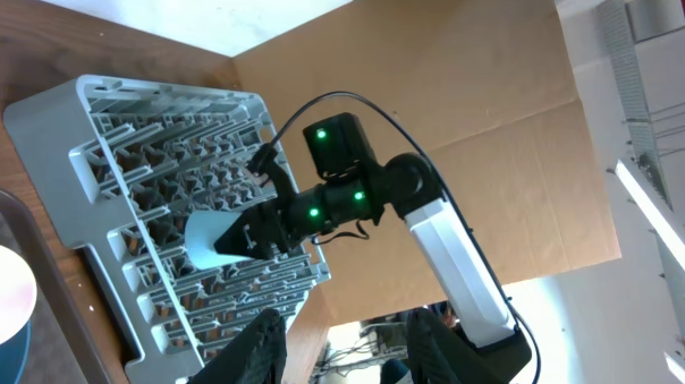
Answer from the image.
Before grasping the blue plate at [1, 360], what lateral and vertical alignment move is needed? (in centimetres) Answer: Left by 27.8 cm, down by 18.0 cm
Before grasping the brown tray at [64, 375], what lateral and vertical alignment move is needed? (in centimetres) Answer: Left by 28.0 cm, down by 25.1 cm
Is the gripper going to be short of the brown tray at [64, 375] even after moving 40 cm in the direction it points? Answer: Nope
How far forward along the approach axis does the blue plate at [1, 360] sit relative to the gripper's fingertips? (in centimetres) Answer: Around 13.7 cm
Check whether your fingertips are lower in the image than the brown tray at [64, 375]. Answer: Nope
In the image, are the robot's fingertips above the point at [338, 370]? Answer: Yep
